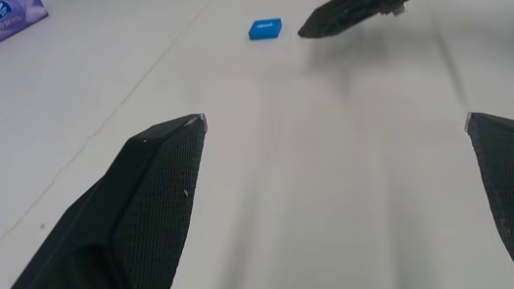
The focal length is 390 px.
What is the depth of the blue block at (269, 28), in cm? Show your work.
True size: about 3.7 cm
Edges: (249, 30), (281, 28)
Size in the image = sqrt((281 - 249)^2 + (30 - 28)^2) = 32 px
Depth = focal length * true size / size in the image = 390 * 3.7 / 32 = 45.1 cm
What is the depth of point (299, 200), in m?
0.243
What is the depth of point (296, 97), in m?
0.334
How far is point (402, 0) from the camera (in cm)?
30.1
